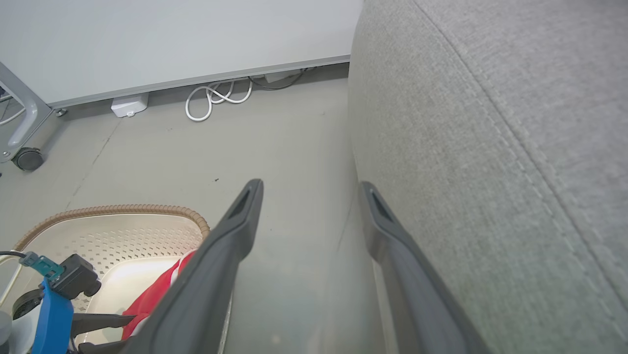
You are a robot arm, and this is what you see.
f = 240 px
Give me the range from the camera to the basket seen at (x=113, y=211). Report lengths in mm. It's about 316 mm away.
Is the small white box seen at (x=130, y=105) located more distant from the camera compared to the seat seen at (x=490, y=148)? yes
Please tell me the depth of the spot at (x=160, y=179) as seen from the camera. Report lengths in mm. Maybe 543 mm.
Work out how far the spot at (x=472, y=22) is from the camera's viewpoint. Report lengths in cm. That's 14.5 cm.
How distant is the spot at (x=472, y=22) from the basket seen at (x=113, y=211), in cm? Close to 43.2 cm.
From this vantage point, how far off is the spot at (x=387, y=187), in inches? I'd estimate 7.5 in.
